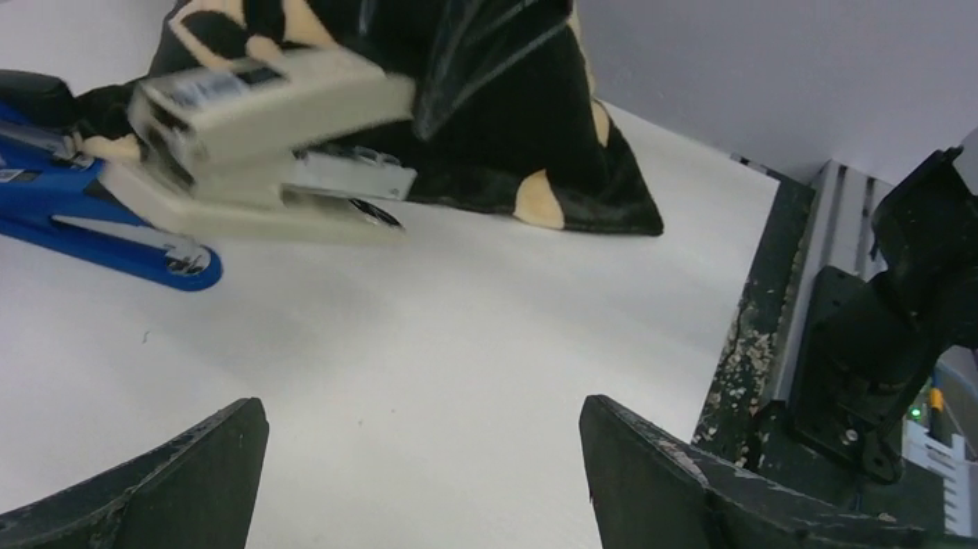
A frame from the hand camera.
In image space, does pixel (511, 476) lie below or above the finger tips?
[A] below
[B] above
A
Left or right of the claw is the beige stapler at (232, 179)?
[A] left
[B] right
A
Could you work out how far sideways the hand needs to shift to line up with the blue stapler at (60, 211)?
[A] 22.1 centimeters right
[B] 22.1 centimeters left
B
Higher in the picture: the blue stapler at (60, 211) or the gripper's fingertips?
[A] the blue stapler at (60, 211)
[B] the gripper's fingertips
A
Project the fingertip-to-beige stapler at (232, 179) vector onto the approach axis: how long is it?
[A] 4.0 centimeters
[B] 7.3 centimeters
B
